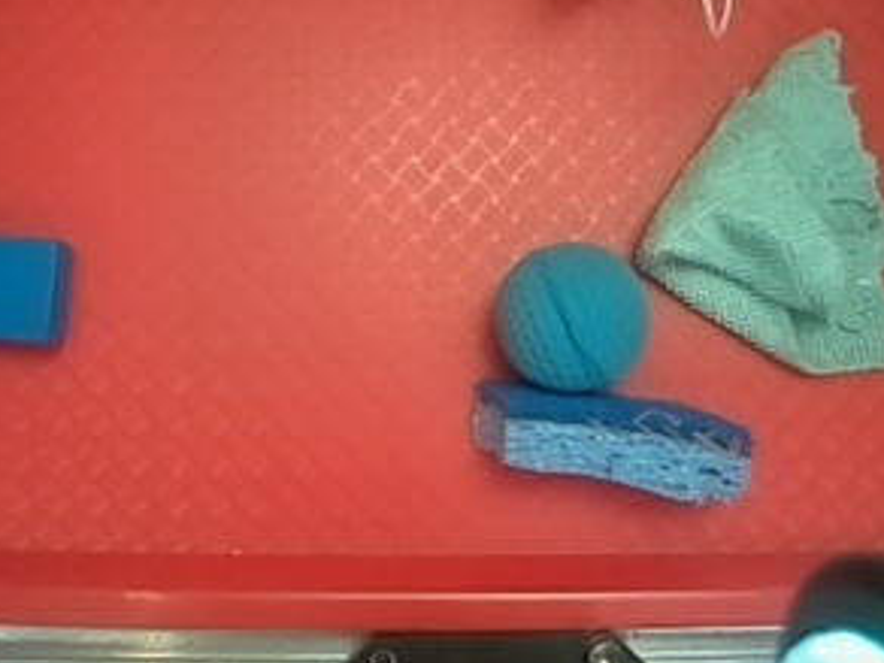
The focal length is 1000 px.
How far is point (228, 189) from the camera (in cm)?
29.0
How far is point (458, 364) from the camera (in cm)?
28.5
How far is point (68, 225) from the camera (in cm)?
28.9
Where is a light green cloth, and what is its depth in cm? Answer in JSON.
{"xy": [773, 237], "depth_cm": 27.6}
